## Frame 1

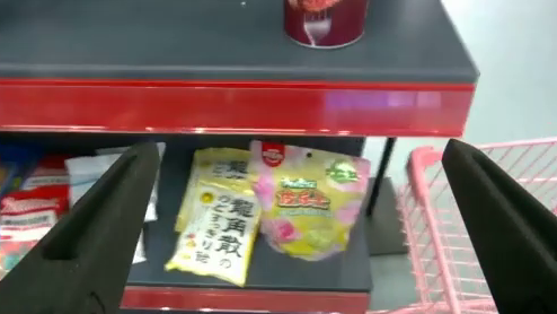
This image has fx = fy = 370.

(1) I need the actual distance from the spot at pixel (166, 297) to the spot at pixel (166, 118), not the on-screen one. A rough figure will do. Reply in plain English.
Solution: The distance separating the spot at pixel (166, 297) and the spot at pixel (166, 118) is roughly 44 cm.
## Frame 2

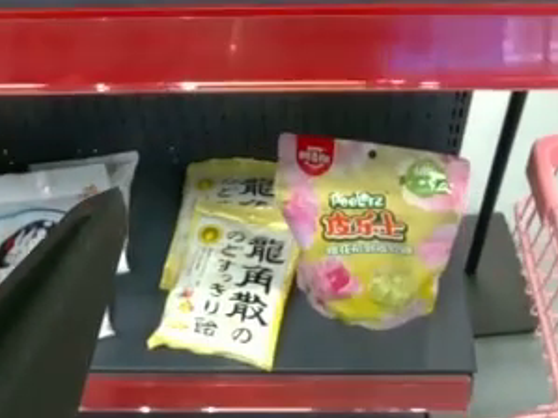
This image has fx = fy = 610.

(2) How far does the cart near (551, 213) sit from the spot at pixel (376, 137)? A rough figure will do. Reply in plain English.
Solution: In the real scene, the spot at pixel (376, 137) and the cart near (551, 213) are separated by 32 cm, point to point.
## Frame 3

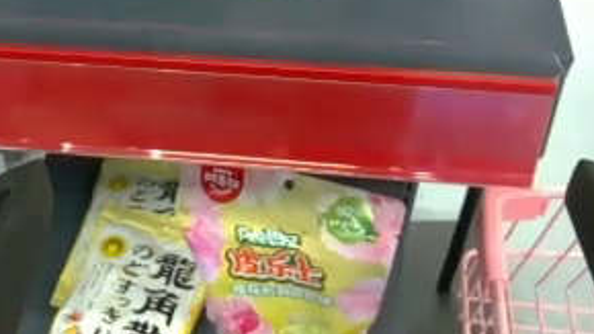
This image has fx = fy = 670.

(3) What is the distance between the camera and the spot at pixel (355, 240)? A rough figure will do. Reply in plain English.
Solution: The photo places the spot at pixel (355, 240) at a depth of 48 cm.
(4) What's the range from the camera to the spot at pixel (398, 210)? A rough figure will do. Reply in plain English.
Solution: The spot at pixel (398, 210) is at a depth of 48 cm.
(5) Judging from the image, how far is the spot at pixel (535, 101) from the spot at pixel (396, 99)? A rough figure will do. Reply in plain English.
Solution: In the real scene, the spot at pixel (535, 101) and the spot at pixel (396, 99) are separated by 5 cm, point to point.
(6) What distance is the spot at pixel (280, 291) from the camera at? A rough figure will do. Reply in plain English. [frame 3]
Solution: In camera coordinates, the spot at pixel (280, 291) has a depth of 53 cm.
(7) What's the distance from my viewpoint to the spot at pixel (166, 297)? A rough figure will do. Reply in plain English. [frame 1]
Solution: The distance between the lens and the spot at pixel (166, 297) is 61 cm.
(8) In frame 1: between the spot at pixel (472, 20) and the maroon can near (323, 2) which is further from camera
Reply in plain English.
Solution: Between the spot at pixel (472, 20) and the maroon can near (323, 2), the more distant from the lens is the spot at pixel (472, 20).
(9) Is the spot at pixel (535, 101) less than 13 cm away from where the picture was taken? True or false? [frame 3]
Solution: False.
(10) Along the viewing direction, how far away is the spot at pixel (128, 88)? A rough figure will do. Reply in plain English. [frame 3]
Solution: Looking through the camera, the spot at pixel (128, 88) is about 24 cm away.
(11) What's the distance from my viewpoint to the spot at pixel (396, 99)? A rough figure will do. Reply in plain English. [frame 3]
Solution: Looking through the camera, the spot at pixel (396, 99) is about 24 cm away.
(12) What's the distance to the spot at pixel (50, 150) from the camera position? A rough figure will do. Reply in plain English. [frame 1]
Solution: The estimated depth of the spot at pixel (50, 150) from the camera is 78 cm.
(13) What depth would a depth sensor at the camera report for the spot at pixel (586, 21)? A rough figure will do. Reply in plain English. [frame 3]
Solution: Measured from the camera, the spot at pixel (586, 21) is 178 cm away.
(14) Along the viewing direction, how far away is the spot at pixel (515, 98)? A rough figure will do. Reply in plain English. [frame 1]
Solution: The spot at pixel (515, 98) sits 171 cm from the camera.
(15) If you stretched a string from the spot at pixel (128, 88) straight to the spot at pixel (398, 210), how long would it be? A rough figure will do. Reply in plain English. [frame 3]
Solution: A string stretched from the spot at pixel (128, 88) to the spot at pixel (398, 210) would measure 28 cm.
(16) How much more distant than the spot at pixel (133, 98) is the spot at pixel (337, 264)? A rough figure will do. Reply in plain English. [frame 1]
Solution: Measured from the camera, the spot at pixel (337, 264) sits behind the spot at pixel (133, 98) by 34 cm.
